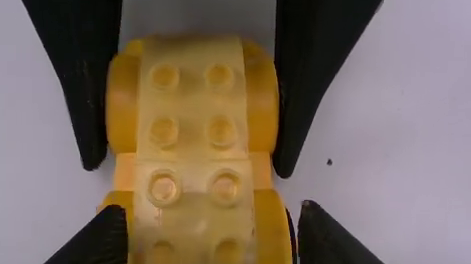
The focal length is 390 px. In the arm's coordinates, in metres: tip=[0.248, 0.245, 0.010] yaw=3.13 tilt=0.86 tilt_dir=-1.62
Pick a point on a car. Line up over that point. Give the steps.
Car: at (193, 137)
Spot straight below the gripper: (211, 226)
Gap right in the image: about -0.005 m
Gap up in the image: about 0.024 m
Image right, in the arm's axes = (cos(yaw), sin(yaw)) = (cos(3.13), sin(3.13)) = (-1.000, 0.012)
Image up, in the arm's axes = (-sin(yaw), cos(yaw)) = (-0.012, -1.000)
Move = gap right * image right + gap up * image up = -0.005 * (-1.000, 0.012) + 0.024 * (-0.012, -1.000) = (0.005, -0.024) m
Target = tip + move = (0.248, 0.245) + (0.005, -0.024) = (0.253, 0.221) m
Distance to move = sqrt(0.005^2 + (-0.024)^2) = 0.025 m
Lined up before the move (within 0.02 m)? 0.025 >= 0.02, so no
